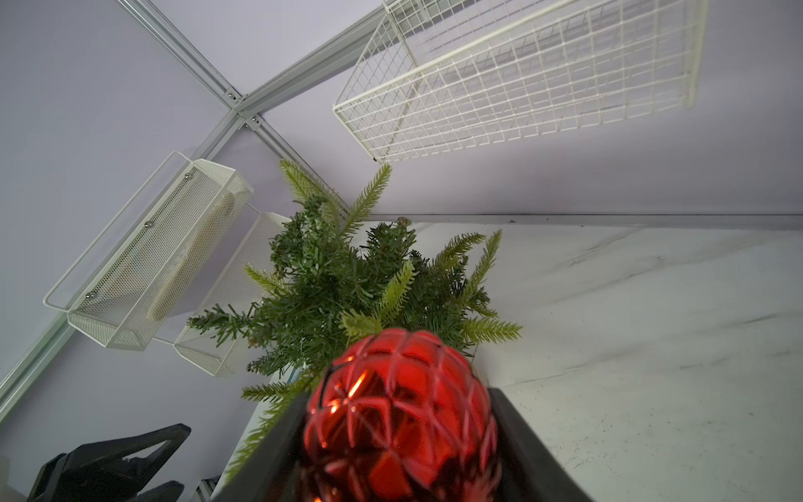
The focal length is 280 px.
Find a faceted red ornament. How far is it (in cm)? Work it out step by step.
Pixel: (400, 431)
Edges: (307, 415), (492, 415)
Span in the image = 492 − 307 = 185 px
Physical span ≈ 4.6 cm
Depth = focal length × physical span / span in the image = 280 × 4.6 / 185 = 7.0 cm
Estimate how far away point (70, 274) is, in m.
0.479
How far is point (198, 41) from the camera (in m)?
0.558
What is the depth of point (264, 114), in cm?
66.8
